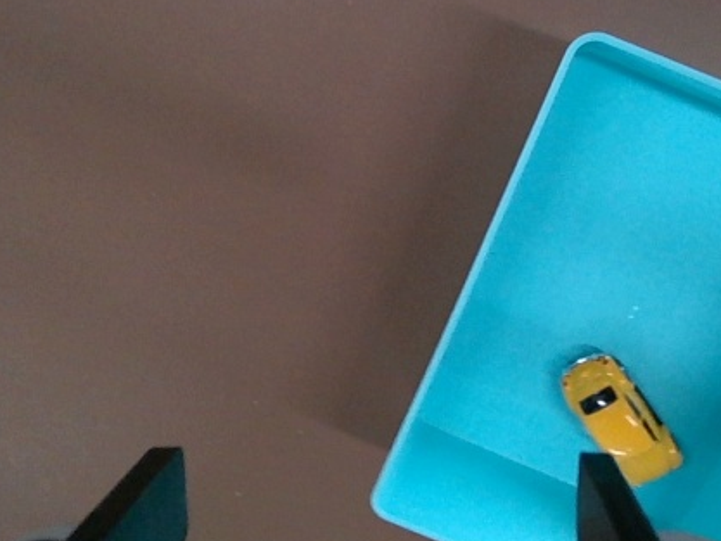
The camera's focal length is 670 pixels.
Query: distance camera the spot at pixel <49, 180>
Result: 523mm.
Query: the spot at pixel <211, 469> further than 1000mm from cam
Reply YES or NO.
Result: NO
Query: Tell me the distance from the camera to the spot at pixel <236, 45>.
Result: Its depth is about 451mm.
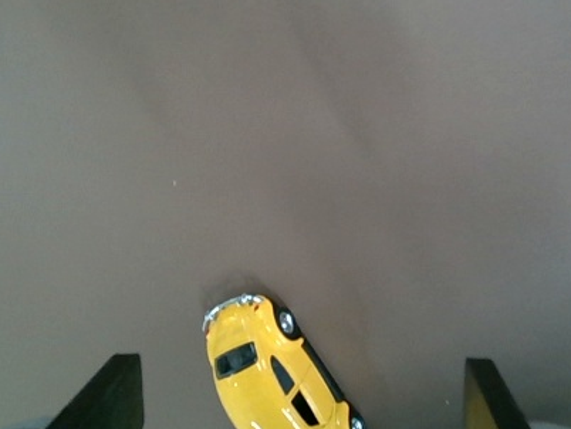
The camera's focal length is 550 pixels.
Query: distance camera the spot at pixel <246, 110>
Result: 263mm.
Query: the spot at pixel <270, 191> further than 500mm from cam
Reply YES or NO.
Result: NO
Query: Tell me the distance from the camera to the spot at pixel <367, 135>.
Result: Its depth is about 249mm.
